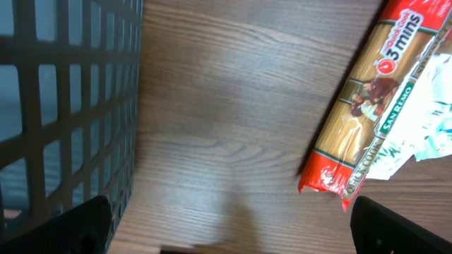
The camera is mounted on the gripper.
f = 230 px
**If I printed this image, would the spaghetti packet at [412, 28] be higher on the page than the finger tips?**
Yes.

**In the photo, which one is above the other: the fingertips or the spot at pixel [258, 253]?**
The fingertips.

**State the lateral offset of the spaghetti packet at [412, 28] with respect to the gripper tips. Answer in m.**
Right 0.216 meters.

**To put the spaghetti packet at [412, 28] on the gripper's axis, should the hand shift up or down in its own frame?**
Up.

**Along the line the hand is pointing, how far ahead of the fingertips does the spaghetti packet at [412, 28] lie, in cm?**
21.8 centimeters.

